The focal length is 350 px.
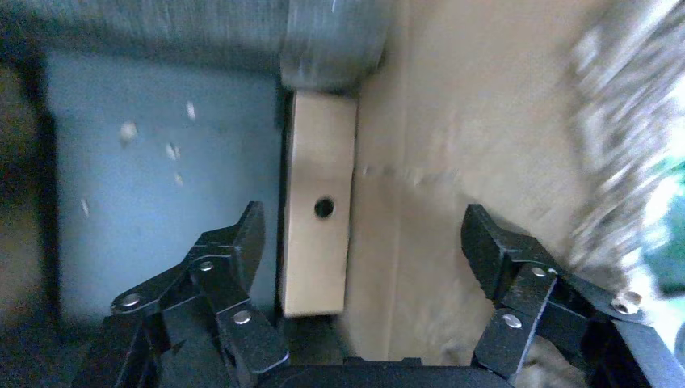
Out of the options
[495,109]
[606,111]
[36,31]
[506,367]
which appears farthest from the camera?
[36,31]

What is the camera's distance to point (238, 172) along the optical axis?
0.302m

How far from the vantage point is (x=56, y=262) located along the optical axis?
0.902 feet

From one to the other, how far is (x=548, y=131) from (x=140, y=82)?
0.268 m

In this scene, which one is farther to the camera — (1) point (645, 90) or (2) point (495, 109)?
(2) point (495, 109)

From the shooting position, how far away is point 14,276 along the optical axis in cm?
26.0

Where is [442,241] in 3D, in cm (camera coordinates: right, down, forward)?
(5.0, 2.2, 18.0)

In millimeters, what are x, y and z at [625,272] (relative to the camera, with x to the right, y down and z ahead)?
(82, 22, 102)

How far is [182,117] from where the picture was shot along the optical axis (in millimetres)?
275

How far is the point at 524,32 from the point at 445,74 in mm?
47

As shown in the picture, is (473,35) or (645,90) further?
(473,35)

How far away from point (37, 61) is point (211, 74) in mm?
114

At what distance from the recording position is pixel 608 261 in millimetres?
105

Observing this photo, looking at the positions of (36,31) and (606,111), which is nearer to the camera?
(606,111)

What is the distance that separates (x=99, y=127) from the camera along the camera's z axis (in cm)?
26.8

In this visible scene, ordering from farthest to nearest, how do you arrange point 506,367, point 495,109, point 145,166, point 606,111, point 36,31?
point 145,166 > point 36,31 > point 495,109 > point 606,111 > point 506,367

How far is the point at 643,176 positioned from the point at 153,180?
304 millimetres

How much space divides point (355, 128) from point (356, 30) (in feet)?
0.311

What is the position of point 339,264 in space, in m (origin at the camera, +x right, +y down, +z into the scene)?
(-0.005, 0.059, 0.314)

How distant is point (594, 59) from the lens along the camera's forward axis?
10.9cm

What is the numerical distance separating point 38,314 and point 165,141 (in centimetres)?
16.8

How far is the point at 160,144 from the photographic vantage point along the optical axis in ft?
0.923

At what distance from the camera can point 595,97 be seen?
0.358 feet
